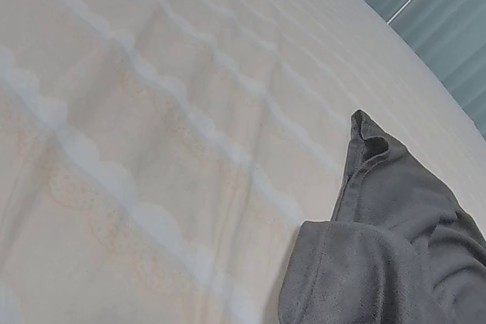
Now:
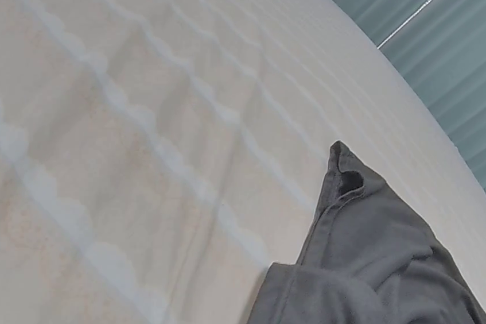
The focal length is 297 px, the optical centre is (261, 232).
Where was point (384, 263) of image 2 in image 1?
[413, 223]
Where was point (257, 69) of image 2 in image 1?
[275, 43]
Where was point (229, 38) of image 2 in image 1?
[245, 15]
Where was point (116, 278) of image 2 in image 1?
[162, 236]
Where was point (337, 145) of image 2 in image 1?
[358, 114]
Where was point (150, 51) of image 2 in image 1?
[173, 27]
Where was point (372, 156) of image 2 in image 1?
[391, 126]
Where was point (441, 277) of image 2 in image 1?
[466, 241]
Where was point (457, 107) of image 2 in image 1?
[469, 81]
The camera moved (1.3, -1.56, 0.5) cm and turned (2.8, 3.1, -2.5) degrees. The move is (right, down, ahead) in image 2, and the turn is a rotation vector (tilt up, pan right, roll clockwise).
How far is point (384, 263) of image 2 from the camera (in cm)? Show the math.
Match in image 1: (413, 223)
Lens distortion: too large to triangulate
Estimated depth ≈ 24.7 cm
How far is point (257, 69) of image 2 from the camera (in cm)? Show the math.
Match in image 1: (275, 43)
Lens distortion: too large to triangulate
Estimated depth ≈ 30.3 cm
